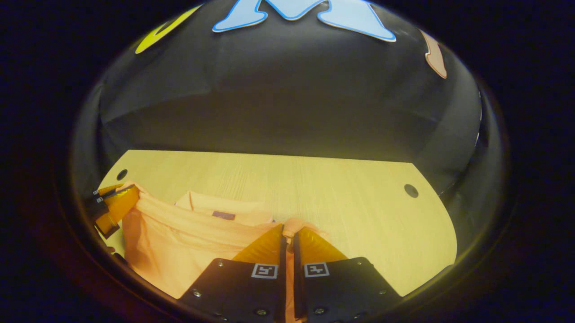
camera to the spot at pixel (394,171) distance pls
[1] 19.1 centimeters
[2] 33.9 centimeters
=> 2
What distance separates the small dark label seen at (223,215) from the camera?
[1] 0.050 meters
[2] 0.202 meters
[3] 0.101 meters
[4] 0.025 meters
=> 2
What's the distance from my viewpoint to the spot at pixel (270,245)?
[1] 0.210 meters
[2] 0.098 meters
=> 2
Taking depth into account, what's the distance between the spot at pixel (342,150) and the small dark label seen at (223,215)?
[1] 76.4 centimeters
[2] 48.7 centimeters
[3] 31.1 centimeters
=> 3
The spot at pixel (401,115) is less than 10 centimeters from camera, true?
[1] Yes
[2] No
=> 2
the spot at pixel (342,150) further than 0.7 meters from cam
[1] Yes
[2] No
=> 2
